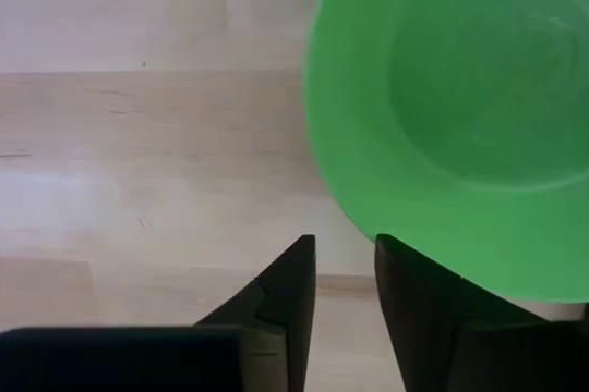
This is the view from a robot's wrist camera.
Q: Exercise: find the lateral displacement from the fingertips to the green bowl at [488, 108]. I need it in inches.
A: right 2.0 inches
Q: How much does the wrist need to advance for the fingertips to be even with the green bowl? I need it in inches.
A: 1.4 inches
Q: How should the TCP move vertically in its camera image, up or down, to point straight at the green bowl?
A: up
